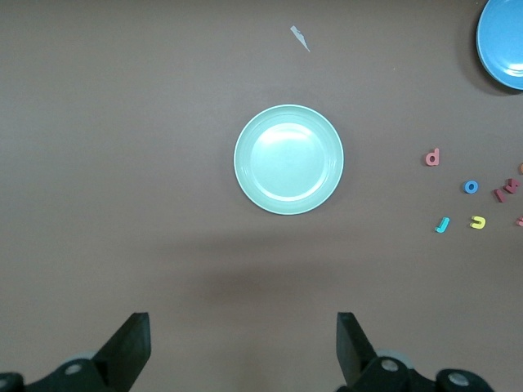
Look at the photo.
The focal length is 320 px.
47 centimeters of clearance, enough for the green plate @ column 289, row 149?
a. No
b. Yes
b
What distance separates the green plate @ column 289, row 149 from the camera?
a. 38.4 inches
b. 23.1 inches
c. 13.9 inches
b
